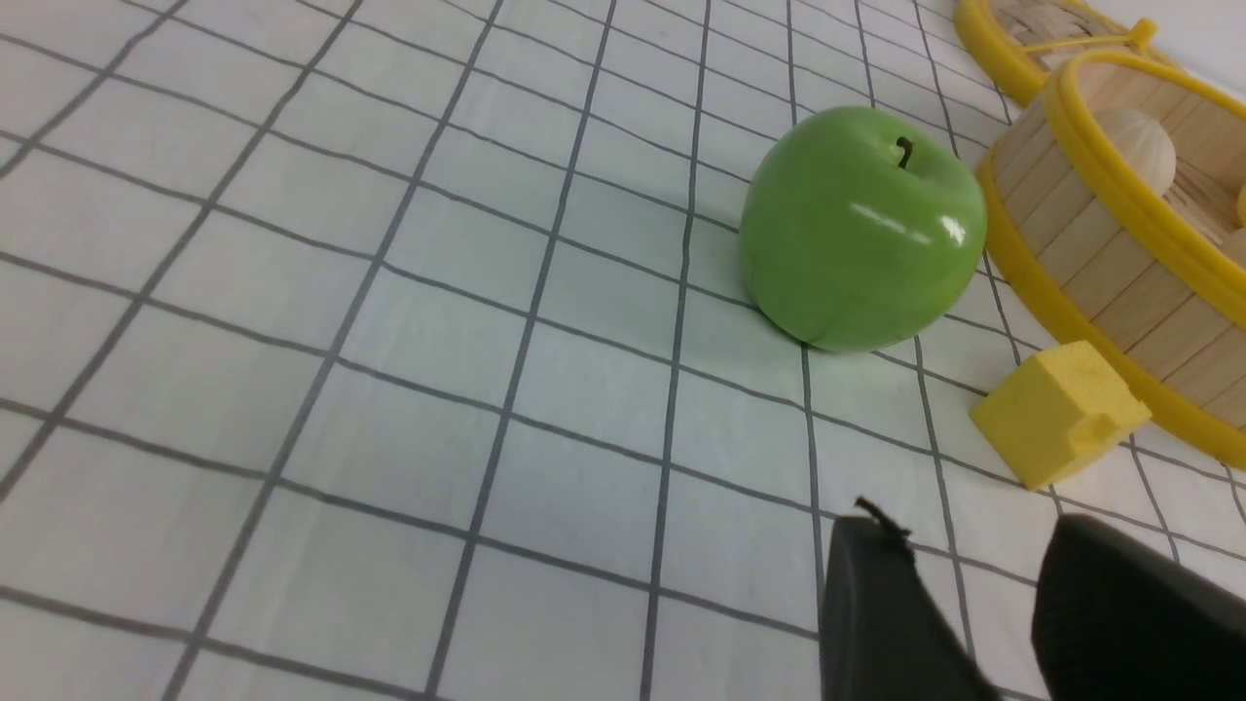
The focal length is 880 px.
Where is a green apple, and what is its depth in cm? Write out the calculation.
Pixel: (862, 222)
Edge pixels: (800, 338), (917, 128)
Span in the image = sqrt((917 - 800)^2 + (338 - 128)^2) = 240 px
Actual span ≈ 8.0 cm
Distance = focal length * actual span / span in the image = 880 * 8.0 / 240 = 29.3 cm
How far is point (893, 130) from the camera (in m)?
0.290
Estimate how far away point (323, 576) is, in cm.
20.0
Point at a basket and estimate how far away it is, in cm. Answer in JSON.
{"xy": [1117, 256], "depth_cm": 35.5}
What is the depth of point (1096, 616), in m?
0.100
